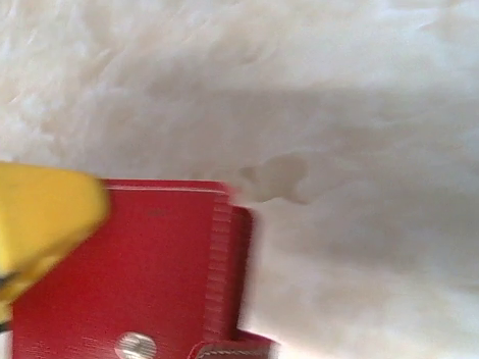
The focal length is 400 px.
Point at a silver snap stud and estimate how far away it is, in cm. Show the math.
Position in the image: (135, 348)
Edge pixels: (115, 348), (156, 348)
Size in the image = 156 - 115 = 41 px
Physical size ≈ 1.3 cm
Distance from the camera = focal length · physical size / size in the image = 400 · 1.3 / 41 = 12.7 cm
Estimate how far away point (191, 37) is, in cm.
26.8
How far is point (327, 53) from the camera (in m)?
0.211
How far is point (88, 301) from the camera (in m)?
0.127
